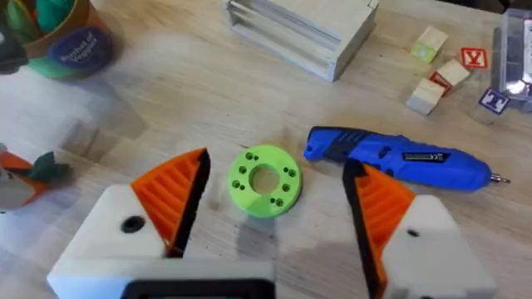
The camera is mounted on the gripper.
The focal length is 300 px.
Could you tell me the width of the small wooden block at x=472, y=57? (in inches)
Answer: 1.3 inches
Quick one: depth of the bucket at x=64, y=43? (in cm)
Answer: 38.6 centimeters
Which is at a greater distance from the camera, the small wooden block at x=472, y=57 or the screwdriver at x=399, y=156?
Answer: The small wooden block
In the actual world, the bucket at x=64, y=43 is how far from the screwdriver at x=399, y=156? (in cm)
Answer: 43.1 centimeters
